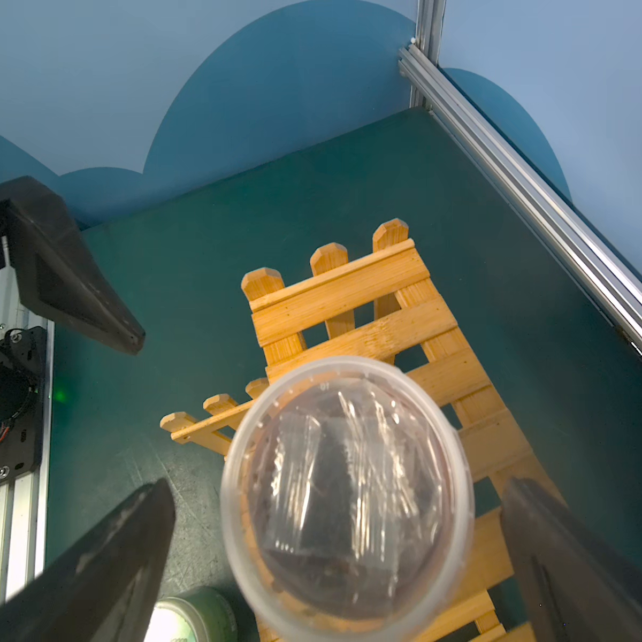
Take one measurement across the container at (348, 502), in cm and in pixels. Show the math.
Real size ≈ 6.7 cm
Edges: (220, 498), (473, 498)
Size in pixels = 473 - 220 = 253 px
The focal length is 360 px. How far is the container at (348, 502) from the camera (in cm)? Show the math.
Distance = focal length · real size / size in pixels = 360 · 6.7 / 253 = 9.5 cm
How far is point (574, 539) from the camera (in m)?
0.072
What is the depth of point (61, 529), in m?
0.417
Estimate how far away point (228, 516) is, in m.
0.095
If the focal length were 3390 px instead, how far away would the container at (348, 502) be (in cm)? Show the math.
Distance = focal length · real size / size in pixels = 3390 · 6.7 / 253 = 89.8 cm
